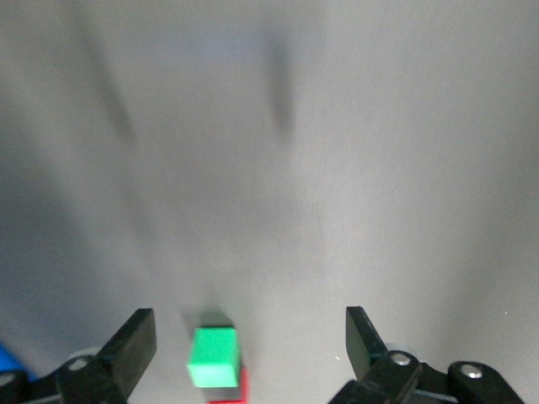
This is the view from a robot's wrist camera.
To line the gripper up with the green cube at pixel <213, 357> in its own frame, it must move 2.9 inches down.
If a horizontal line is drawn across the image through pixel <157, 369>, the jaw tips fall above it.
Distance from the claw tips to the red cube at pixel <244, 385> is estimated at 8.4 inches.
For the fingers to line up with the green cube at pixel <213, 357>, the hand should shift 1.5 inches left.
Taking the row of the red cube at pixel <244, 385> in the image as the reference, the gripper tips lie above it.
